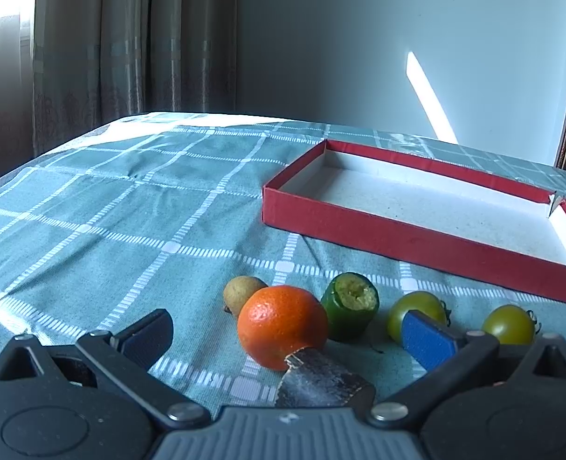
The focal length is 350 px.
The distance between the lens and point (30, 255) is 0.227 m.
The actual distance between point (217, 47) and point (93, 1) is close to 0.596 m.
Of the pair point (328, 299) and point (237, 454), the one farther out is point (328, 299).
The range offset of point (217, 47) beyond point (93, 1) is 0.534 m.
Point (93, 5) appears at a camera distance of 0.660 m.
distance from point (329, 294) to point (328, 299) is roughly 0.003 m
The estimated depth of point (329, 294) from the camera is 0.189 m.
